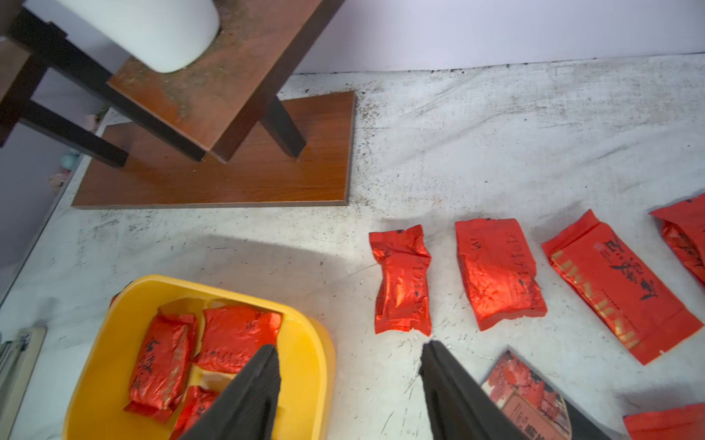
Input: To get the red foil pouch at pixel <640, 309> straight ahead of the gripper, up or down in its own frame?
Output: down
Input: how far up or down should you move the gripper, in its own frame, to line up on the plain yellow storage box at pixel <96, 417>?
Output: 0.187 metres down
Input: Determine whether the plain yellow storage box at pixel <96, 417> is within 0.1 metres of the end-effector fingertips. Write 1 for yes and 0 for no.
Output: 0
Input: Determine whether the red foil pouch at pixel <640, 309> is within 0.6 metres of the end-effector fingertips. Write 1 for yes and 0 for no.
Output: 1
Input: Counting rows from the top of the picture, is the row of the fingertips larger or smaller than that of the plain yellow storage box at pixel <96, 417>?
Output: smaller
